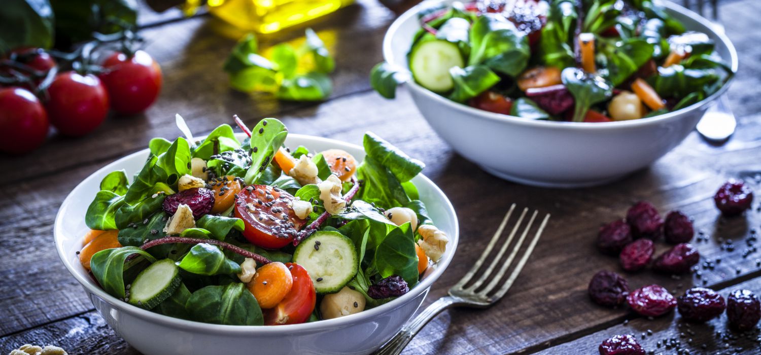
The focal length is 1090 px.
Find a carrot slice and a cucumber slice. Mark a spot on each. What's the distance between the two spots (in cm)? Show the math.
Carrot slice: at (271, 284), depth ≈ 45.7 cm
Cucumber slice: at (327, 260), depth ≈ 47.5 cm
Offset across the image ≈ 2.4 cm
Depth offset = 47.5 - 45.7 = 1.8 cm
Total distance = sqrt(offset across the image^2 + depth offset^2) = sqrt(2.4^2 + 1.8^2) = 3.0 cm
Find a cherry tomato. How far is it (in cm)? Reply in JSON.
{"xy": [267, 216], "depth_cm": 47.9}
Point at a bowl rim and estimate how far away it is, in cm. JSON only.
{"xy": [251, 327], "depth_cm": 44.3}
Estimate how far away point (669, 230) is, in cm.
61.7
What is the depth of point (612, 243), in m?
0.60
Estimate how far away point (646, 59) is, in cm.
64.1
